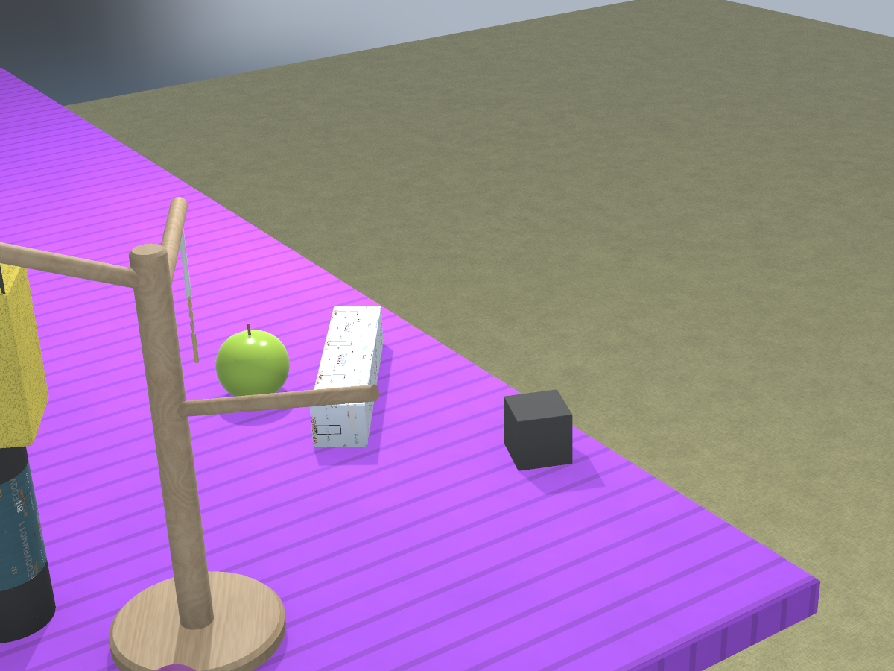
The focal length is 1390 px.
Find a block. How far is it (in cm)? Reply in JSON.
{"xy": [538, 429], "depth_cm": 107.1}
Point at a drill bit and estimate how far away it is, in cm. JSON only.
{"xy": [193, 334], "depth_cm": 99.2}
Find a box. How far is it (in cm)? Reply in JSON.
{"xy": [346, 368], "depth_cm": 116.7}
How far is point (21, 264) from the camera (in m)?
0.746
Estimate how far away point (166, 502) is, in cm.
85.4
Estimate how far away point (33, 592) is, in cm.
90.7
